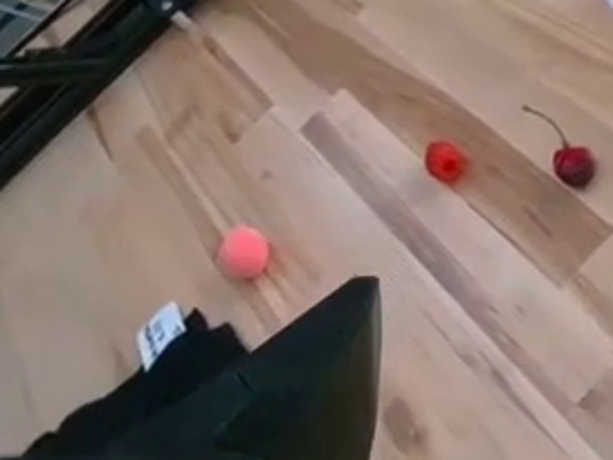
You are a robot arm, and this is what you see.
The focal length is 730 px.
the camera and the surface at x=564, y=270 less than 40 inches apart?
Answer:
Yep
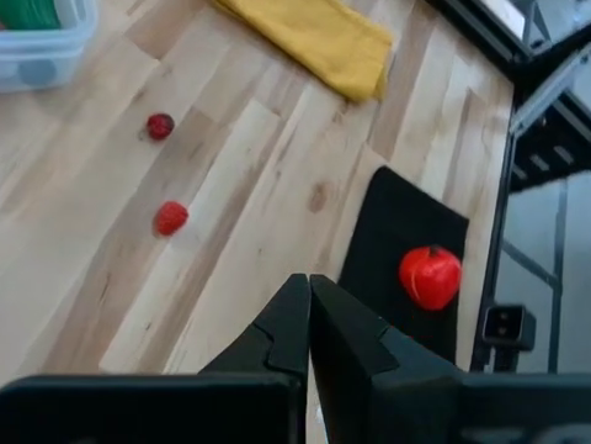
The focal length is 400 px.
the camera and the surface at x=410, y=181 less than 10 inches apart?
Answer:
Nope
